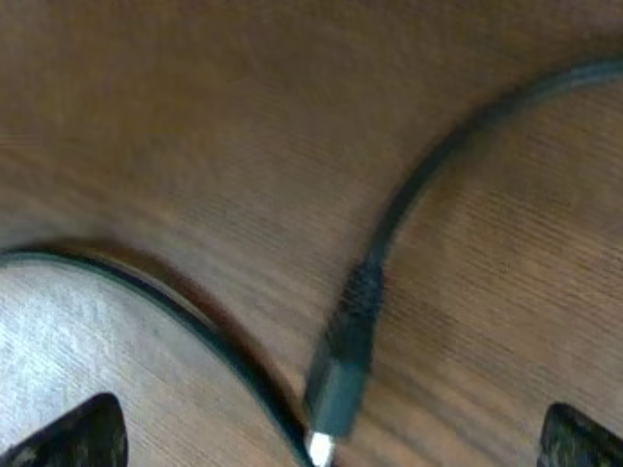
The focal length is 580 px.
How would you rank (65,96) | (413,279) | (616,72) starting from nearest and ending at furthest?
(616,72) → (413,279) → (65,96)

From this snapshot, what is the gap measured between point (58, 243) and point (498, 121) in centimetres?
14.6

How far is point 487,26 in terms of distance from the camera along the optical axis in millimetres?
144

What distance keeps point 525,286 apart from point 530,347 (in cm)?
1.5

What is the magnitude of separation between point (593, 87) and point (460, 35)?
0.035 metres

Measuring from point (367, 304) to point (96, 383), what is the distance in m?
0.100

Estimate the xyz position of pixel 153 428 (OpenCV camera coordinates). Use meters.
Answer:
(-0.050, 0.062, 0.188)

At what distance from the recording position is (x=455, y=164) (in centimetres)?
14.9

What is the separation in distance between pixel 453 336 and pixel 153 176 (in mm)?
102

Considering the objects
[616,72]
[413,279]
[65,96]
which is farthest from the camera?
[65,96]

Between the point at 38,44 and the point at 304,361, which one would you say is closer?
the point at 304,361

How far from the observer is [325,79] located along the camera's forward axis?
0.161 metres

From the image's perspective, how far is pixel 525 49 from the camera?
0.141 metres

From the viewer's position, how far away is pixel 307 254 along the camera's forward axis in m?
0.165

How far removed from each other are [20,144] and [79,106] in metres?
0.028

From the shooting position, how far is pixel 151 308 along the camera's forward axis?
0.186 meters

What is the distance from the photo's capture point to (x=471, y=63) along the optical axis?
146 millimetres

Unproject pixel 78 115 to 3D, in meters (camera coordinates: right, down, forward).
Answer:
(-0.076, -0.039, 0.194)

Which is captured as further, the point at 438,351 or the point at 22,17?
the point at 22,17

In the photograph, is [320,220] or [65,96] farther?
[65,96]

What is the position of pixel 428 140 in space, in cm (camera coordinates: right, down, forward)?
(3.1, -2.4, 15.1)

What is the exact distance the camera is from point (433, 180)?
0.496ft

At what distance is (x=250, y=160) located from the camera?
0.560 ft
